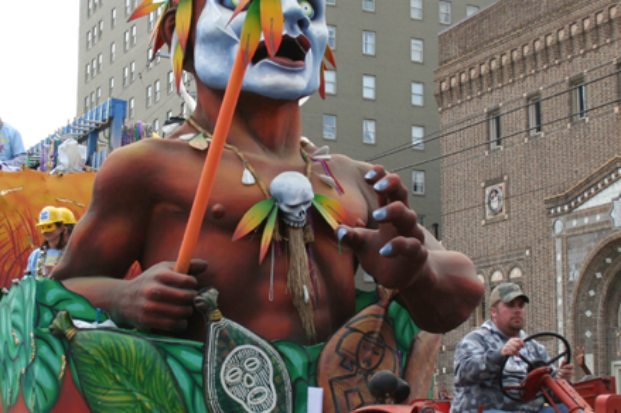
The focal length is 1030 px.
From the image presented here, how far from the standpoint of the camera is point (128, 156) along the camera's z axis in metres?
5.00

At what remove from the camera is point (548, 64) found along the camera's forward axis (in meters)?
29.6

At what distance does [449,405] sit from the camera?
508 centimetres

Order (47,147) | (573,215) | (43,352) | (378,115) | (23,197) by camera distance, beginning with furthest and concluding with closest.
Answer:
(378,115), (573,215), (47,147), (23,197), (43,352)

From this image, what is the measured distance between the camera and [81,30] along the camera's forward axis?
66.0m

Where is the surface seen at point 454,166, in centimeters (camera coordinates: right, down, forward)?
(455, -127, 3289)

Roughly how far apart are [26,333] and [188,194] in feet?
3.31

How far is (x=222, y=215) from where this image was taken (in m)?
4.97

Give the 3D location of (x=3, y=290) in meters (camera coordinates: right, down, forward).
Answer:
(-1.91, 0.52, 6.35)

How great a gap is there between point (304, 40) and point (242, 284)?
1.30m

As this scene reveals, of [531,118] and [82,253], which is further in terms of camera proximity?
[531,118]

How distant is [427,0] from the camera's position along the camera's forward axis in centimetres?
5079

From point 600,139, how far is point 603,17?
322 centimetres

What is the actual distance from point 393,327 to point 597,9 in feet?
80.8

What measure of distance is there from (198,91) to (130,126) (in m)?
2.82

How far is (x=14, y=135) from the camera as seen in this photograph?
7844 millimetres

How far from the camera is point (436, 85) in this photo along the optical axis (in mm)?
33258

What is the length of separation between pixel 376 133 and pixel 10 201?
4232 cm

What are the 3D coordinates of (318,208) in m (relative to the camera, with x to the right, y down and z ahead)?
(0.04, 0.01, 5.17)

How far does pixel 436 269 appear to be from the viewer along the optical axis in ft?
17.0

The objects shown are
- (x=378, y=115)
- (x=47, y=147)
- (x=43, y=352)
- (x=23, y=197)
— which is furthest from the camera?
(x=378, y=115)

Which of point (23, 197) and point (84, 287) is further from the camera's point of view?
point (23, 197)
